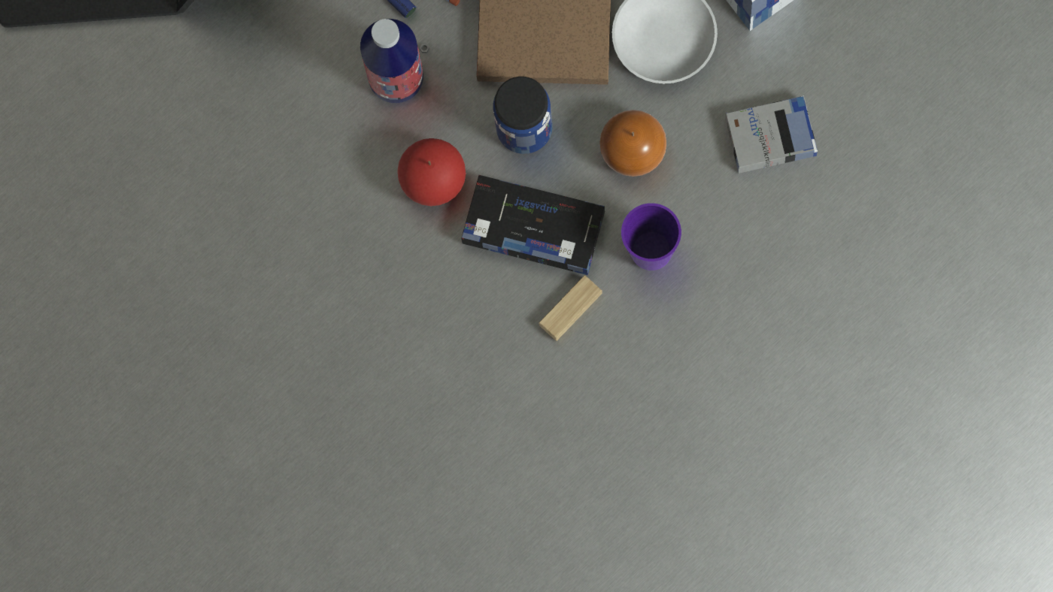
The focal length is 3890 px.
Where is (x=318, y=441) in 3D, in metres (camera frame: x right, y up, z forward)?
(-0.235, -0.164, 4.393)

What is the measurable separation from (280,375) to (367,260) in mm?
165

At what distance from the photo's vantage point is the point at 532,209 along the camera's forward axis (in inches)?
173.82

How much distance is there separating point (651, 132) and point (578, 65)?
0.429ft

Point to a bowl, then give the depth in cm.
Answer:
(664, 37), 447.9 cm

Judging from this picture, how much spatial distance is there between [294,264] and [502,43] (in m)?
0.348

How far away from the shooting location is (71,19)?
4.500 m

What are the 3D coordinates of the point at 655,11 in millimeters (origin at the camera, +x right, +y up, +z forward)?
(149, 328, 4486)

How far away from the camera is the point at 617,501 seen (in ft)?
14.326

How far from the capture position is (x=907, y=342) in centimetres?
439.6

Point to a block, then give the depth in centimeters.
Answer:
[570,308], 439.9 centimeters

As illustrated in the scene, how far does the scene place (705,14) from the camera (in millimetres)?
4468

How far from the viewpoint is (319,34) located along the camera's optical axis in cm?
449.8

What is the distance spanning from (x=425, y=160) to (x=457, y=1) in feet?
0.714

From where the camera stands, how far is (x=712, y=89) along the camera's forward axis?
4468mm

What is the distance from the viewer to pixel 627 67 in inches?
175.17
